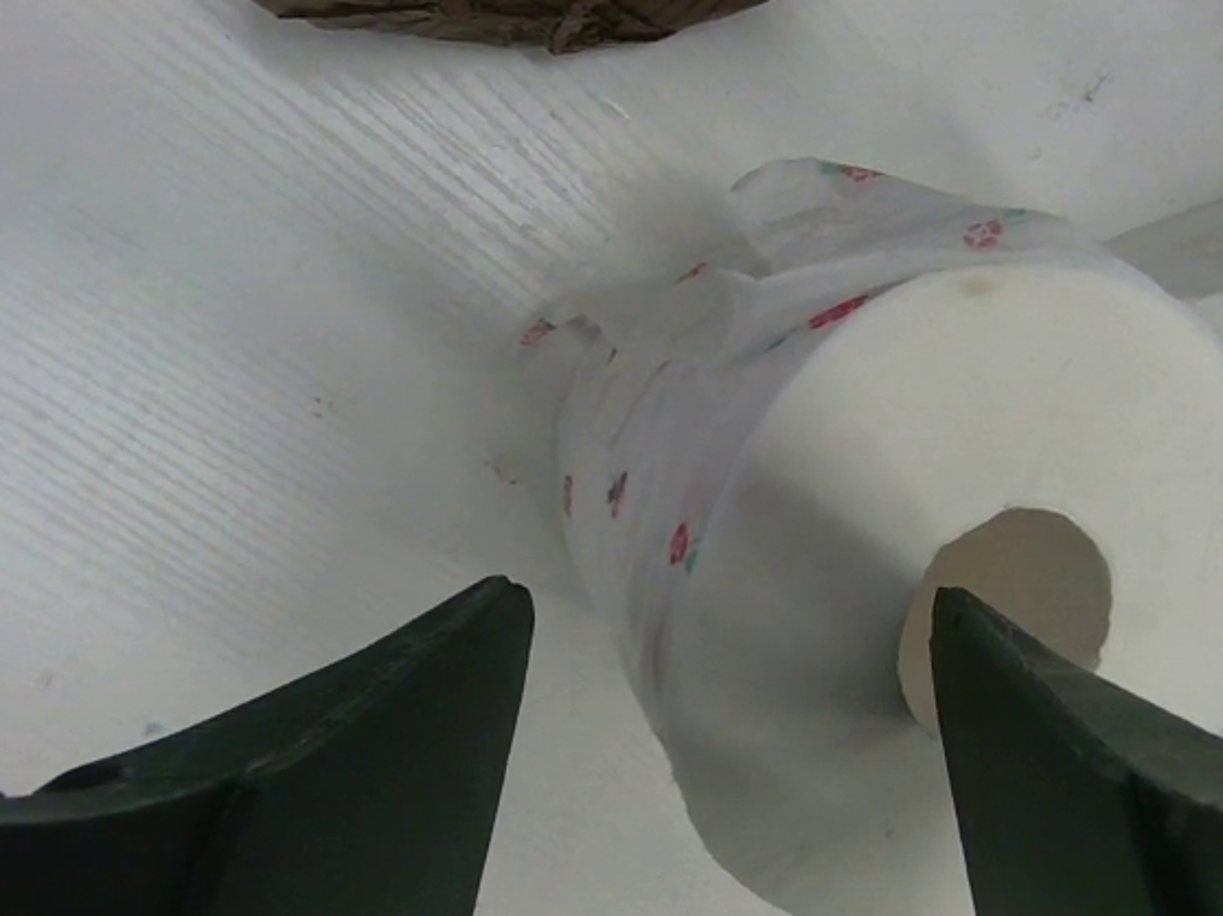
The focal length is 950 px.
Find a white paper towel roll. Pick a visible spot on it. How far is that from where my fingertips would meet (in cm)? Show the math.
Where the fingertips would meet: at (724, 604), depth ≈ 14.9 cm
White paper towel roll: at (908, 384), depth ≈ 12.7 cm
Forward = object depth - fingertip depth = 12.7 - 14.9 = -2.2 cm
Right of the fingertips ≈ 2.5 cm
Down from the fingertips ≈ -3.2 cm
Distance = sqrt(forward^2 + right^2 + down^2) = sqrt((-2.2)^2 + 2.5^2 + (-3.2)^2) = 4.6 cm
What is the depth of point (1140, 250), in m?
0.247
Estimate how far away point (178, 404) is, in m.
0.200
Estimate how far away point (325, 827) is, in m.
0.082
